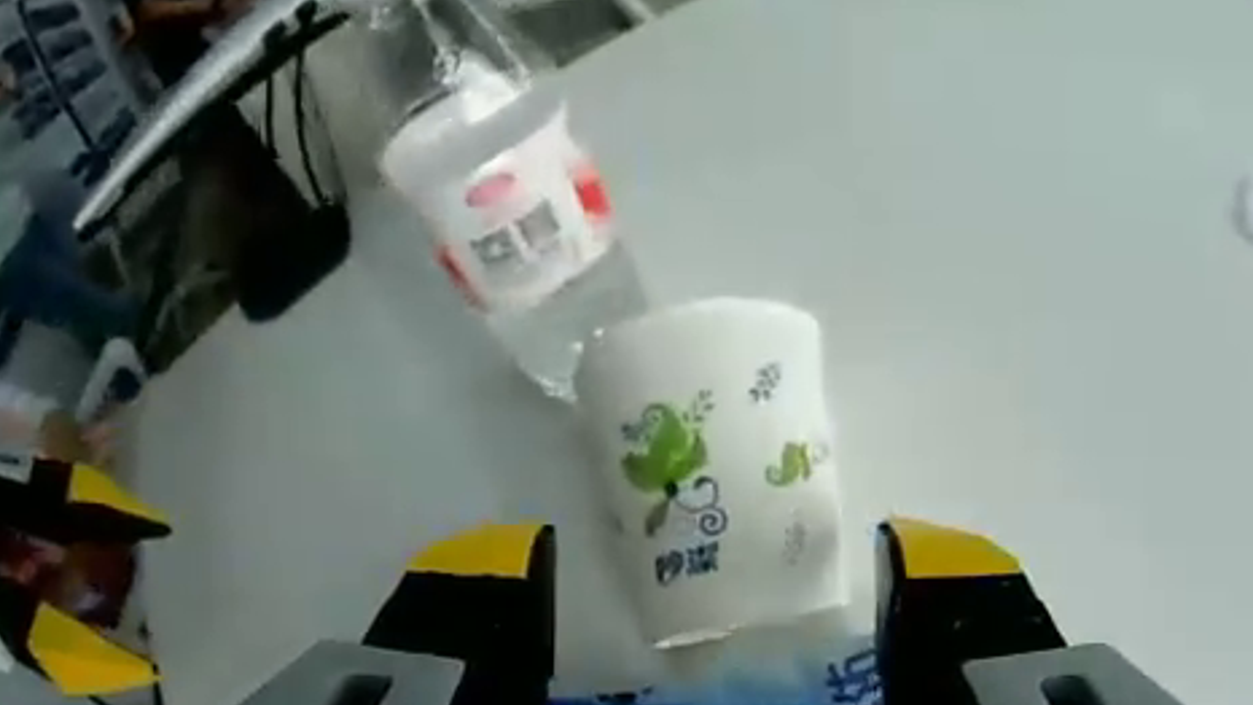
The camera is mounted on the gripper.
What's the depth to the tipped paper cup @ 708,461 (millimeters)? ~123 mm
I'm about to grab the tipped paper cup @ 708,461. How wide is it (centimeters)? ~5.7 cm
